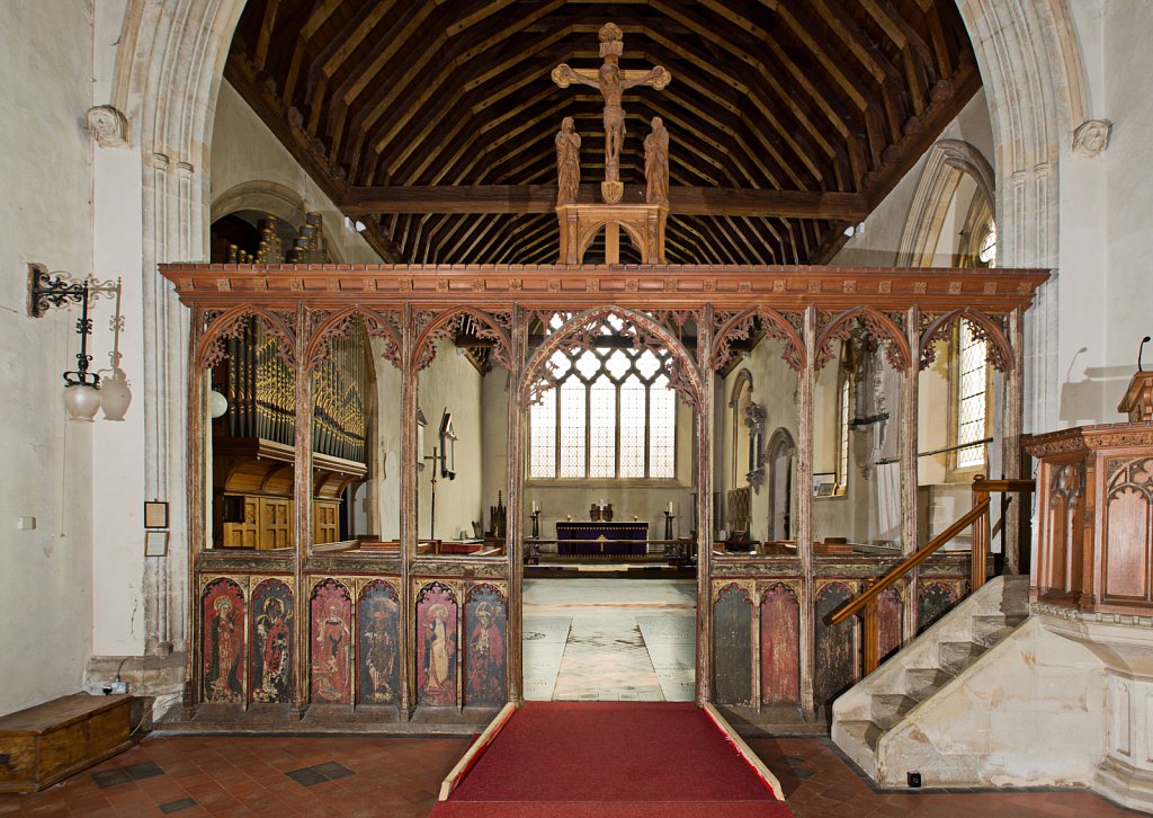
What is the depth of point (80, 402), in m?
4.812
